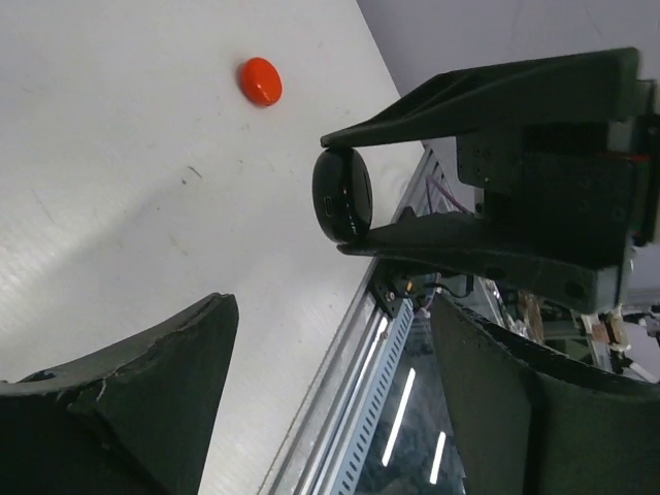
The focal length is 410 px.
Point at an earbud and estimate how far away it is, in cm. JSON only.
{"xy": [340, 180], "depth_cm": 18.1}
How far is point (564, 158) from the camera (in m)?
0.165
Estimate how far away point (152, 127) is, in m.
0.321
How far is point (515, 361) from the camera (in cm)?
8.3
